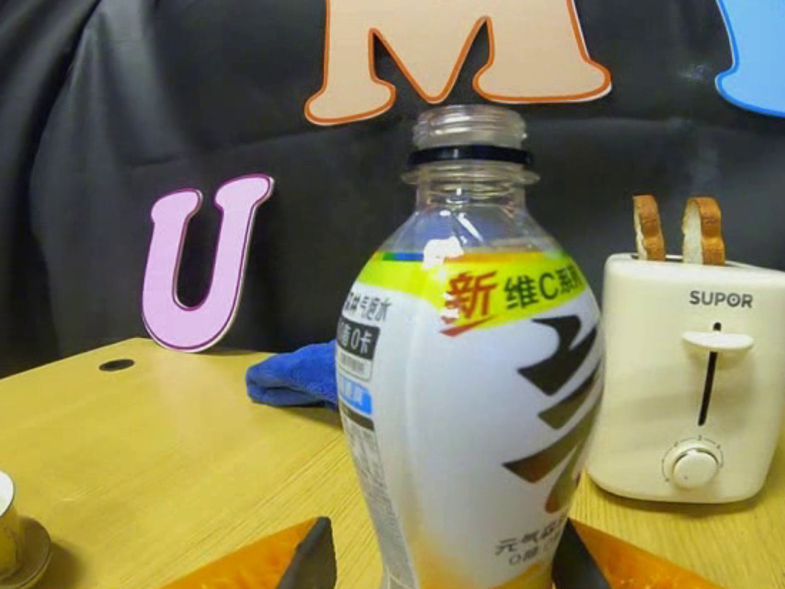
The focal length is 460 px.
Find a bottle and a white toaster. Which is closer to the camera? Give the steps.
Bottle: at (467, 327), depth ~ 8.3 cm
White toaster: at (701, 320), depth ~ 20.7 cm
Compare the depths: 8.3 < 20.7
Closer to the camera: bottle
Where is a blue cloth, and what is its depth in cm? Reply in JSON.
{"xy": [296, 377], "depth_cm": 38.1}
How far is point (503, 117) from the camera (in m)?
0.093
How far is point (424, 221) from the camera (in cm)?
9.4
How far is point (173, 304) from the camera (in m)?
0.577
